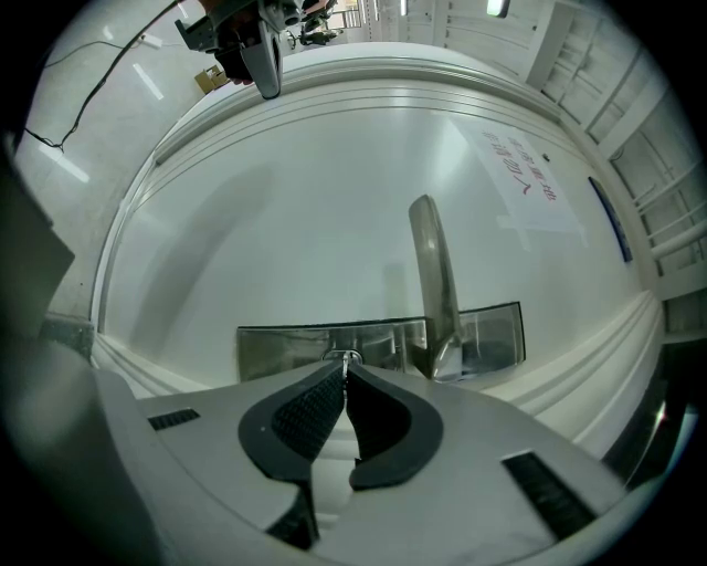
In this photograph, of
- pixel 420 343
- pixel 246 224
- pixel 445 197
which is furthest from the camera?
pixel 246 224

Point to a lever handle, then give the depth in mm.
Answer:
(434,276), 104 mm

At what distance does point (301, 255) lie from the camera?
191 mm

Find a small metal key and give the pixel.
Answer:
(345,356)

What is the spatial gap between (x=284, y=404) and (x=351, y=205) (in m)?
0.209

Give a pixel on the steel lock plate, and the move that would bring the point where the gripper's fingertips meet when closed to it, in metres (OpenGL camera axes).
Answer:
[276, 349], offset (-0.073, -0.020, -0.054)

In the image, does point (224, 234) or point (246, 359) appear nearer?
point (246, 359)

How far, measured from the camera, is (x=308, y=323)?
17.0cm

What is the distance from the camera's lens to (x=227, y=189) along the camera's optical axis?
0.803 ft

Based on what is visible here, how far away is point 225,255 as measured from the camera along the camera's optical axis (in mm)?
205

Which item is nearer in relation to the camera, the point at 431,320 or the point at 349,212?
the point at 431,320

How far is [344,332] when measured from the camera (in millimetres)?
160

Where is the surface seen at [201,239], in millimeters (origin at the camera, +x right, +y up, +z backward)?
(-255, 70, -222)

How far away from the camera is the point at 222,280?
0.642 ft

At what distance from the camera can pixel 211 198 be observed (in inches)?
9.69

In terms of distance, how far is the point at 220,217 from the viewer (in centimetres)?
22.8

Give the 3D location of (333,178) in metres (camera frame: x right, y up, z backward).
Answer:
(-0.027, 0.147, -0.218)

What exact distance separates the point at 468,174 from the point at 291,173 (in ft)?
0.917

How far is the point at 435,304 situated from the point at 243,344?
0.201 metres

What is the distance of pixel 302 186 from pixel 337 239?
110mm
